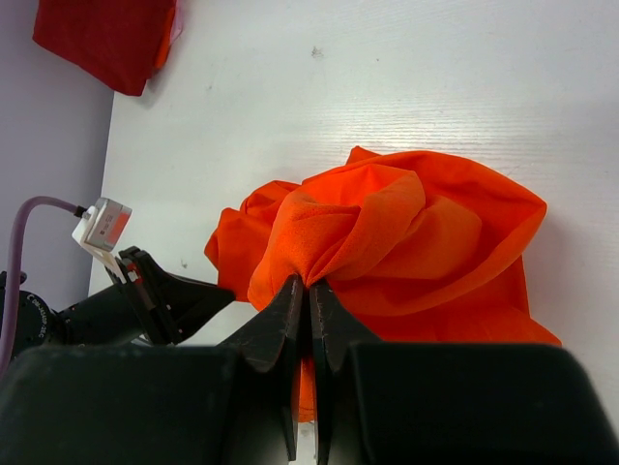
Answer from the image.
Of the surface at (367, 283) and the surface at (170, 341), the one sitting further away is the surface at (170, 341).
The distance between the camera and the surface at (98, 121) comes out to 75.6 cm.
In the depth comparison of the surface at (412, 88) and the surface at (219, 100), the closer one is the surface at (412, 88).
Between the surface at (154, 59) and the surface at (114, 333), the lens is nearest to the surface at (114, 333).
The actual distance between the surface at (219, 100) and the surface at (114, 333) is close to 36.4 cm.
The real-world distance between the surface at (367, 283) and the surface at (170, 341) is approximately 26.3 cm.
